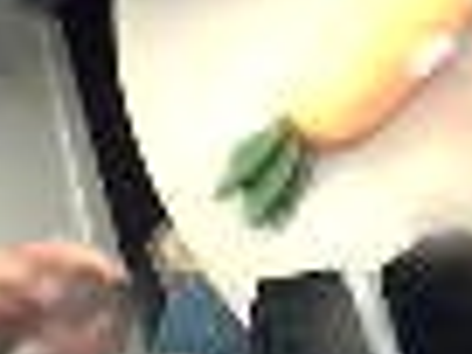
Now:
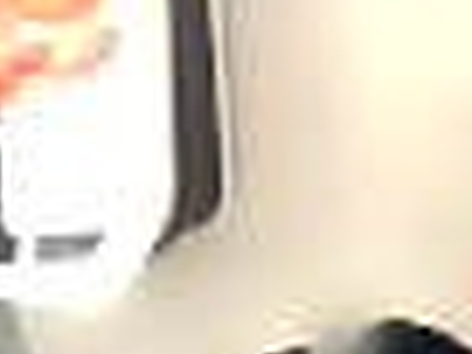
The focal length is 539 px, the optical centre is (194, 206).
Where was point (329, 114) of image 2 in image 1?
out of view
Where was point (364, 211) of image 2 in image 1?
out of view
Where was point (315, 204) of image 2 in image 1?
out of view
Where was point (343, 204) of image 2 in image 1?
out of view
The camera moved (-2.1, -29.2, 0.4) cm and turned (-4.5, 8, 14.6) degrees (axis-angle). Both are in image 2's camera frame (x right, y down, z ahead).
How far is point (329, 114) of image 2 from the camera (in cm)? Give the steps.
Same point in image 1: out of view, so can't triangulate
Estimated depth ≈ 29.2 cm
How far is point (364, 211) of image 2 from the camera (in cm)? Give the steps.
Same point in image 1: out of view, so can't triangulate
Estimated depth ≈ 28.1 cm
